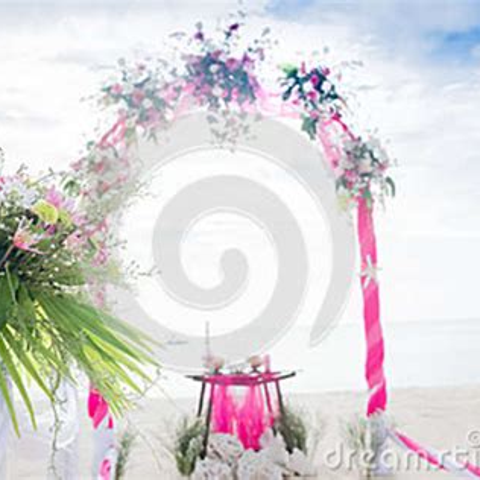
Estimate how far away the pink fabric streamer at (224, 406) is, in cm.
312.5
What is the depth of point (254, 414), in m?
3.129
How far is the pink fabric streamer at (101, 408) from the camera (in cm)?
282.0
